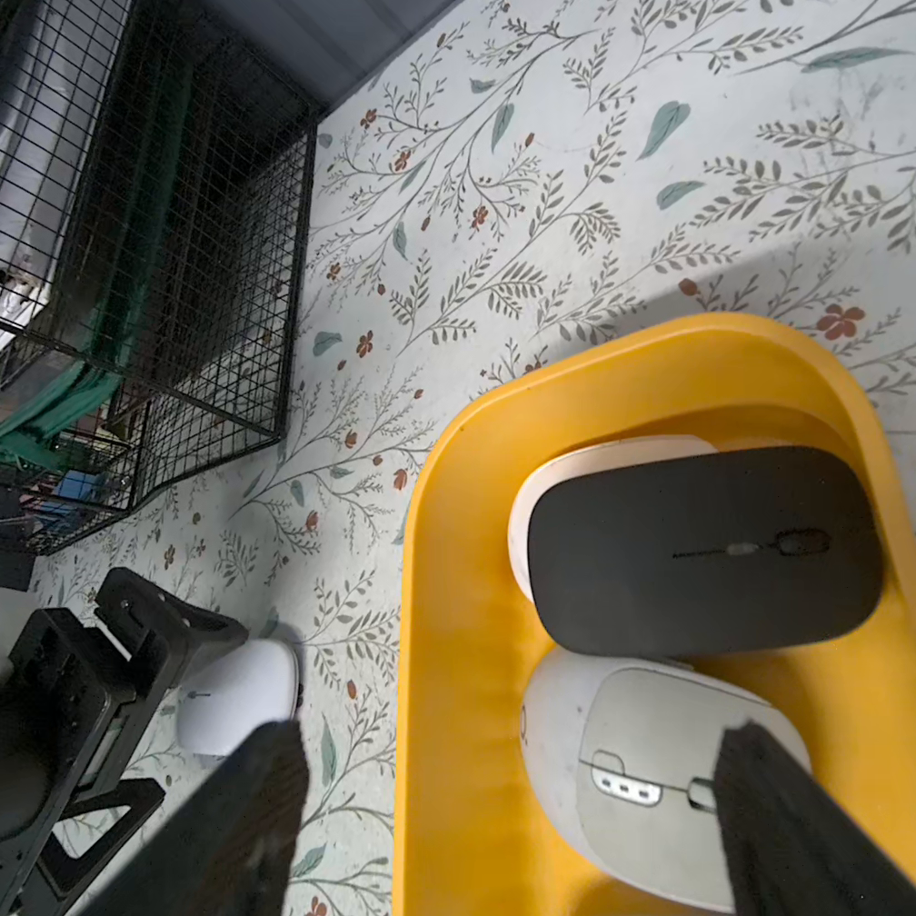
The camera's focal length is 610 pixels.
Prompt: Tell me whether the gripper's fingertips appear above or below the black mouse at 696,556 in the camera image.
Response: Below.

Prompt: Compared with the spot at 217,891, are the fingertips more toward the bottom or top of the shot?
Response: Top.

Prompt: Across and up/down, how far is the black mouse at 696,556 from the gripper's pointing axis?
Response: 0.06 m to the right / 0.04 m down.

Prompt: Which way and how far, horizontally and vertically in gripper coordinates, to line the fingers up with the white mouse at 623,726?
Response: 0.03 m to the right / 0.08 m down.

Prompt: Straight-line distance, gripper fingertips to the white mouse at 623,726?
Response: 0.11 m.

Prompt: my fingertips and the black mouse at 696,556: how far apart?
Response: 0.11 m.

